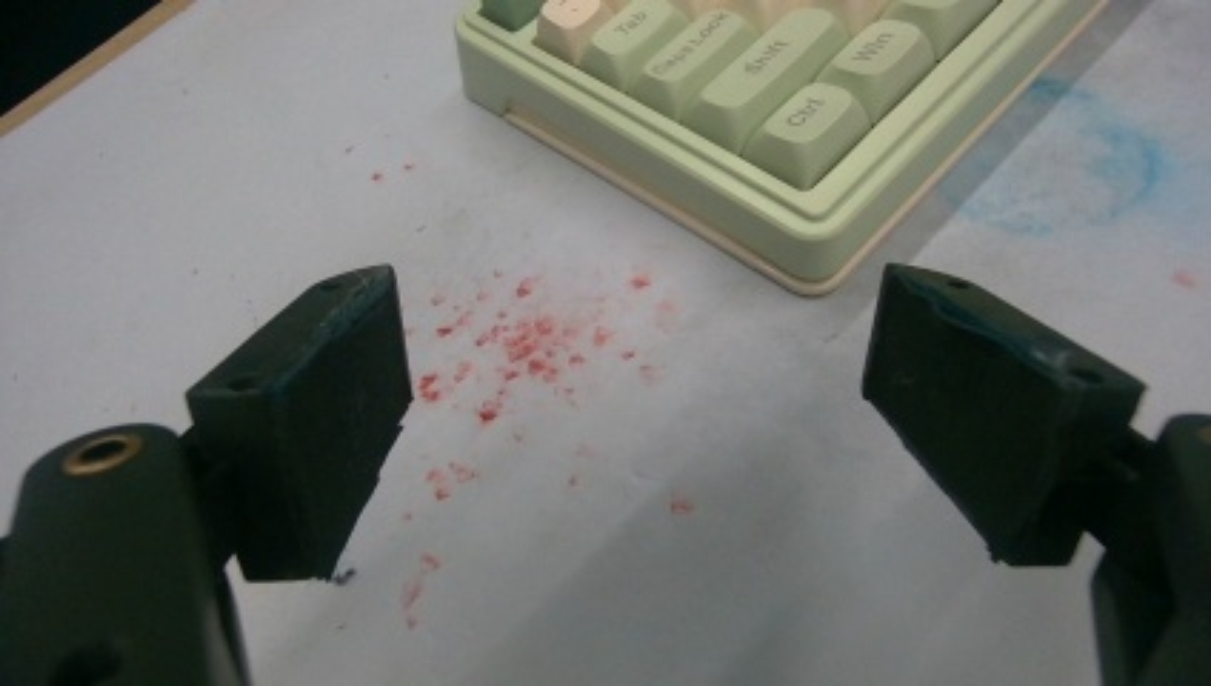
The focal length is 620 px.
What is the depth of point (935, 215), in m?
0.144
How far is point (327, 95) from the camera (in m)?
0.246
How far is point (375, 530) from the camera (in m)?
0.144
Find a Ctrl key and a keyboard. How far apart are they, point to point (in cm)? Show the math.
Ctrl key: at (818, 124), depth ~ 12.9 cm
Keyboard: at (775, 115), depth ~ 13.4 cm
Gap across the image ~ 0.8 cm
Depth gap = 13.4 - 12.9 = 0.5 cm
Total distance = sqrt(gap across the image**2 + depth gap**2) = sqrt(0.8**2 + 0.5**2) = 0.9 cm
